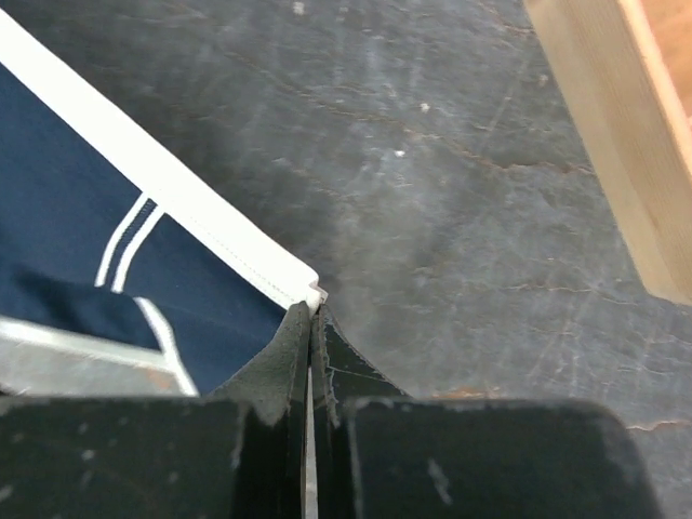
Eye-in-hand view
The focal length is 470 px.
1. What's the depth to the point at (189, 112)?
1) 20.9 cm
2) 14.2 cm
1
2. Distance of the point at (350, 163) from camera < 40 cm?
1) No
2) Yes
2
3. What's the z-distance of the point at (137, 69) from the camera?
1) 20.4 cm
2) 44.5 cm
1
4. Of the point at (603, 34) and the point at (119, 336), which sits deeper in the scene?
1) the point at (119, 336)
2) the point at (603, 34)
1
